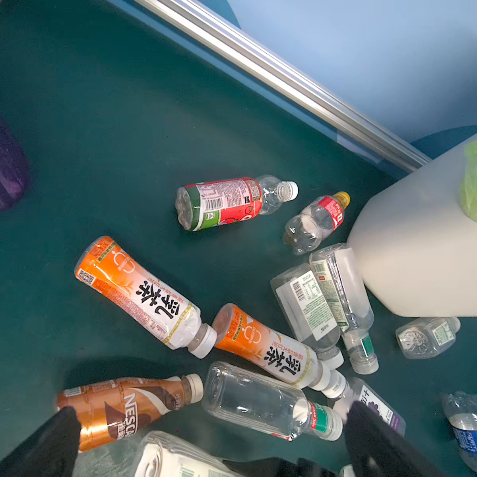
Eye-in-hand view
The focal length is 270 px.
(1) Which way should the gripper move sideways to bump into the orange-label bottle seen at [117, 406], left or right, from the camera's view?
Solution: left
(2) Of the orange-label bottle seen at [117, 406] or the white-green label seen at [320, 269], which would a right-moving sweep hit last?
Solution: the white-green label
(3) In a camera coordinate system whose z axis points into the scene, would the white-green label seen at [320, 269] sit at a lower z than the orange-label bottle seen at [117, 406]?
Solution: no
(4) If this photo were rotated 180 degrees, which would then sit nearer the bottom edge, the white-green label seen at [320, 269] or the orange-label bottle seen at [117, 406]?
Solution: the white-green label
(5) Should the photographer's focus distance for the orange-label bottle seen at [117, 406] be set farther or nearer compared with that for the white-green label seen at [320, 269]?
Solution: nearer
